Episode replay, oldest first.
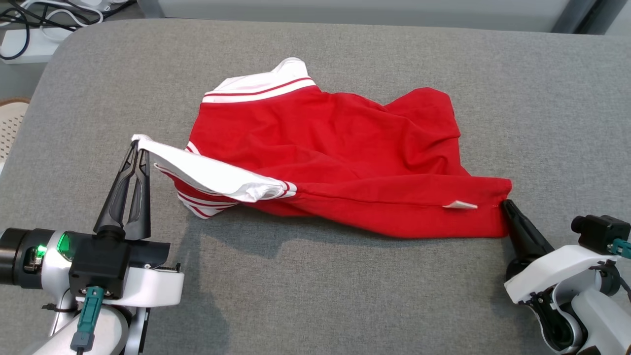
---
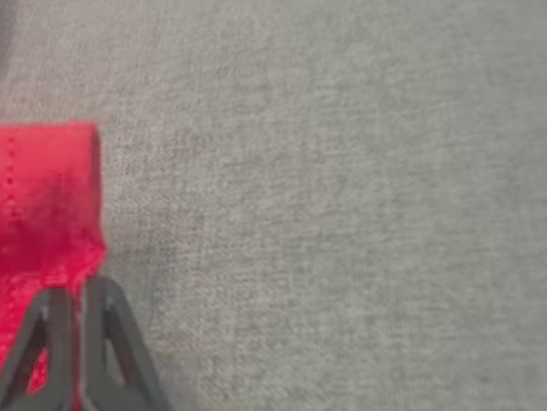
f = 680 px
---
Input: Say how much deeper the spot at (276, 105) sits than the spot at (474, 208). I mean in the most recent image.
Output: Approx. 0.026 m
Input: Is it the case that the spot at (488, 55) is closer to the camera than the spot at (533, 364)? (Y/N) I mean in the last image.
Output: N
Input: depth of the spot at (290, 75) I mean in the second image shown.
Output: Approx. 0.156 m
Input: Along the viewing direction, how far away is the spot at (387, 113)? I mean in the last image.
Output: Approx. 0.142 m
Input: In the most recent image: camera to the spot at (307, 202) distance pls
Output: Approx. 0.132 m
